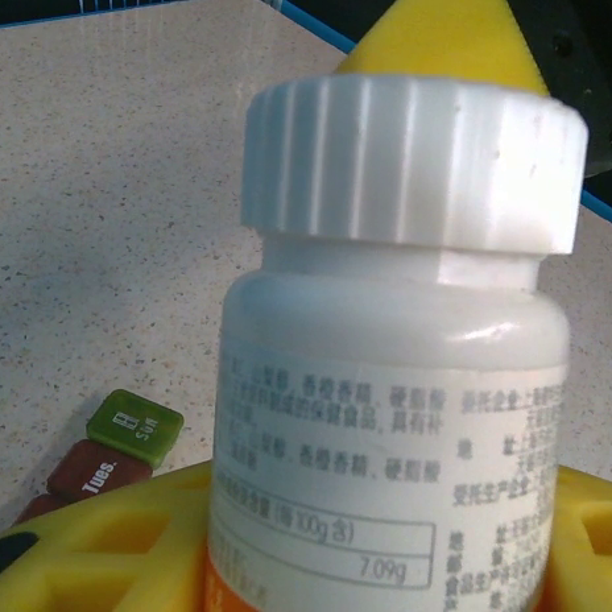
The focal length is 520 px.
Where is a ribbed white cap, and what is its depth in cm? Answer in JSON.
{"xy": [412, 151], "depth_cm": 5.2}
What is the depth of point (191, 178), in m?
0.422
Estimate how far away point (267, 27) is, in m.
0.649
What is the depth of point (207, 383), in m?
0.308
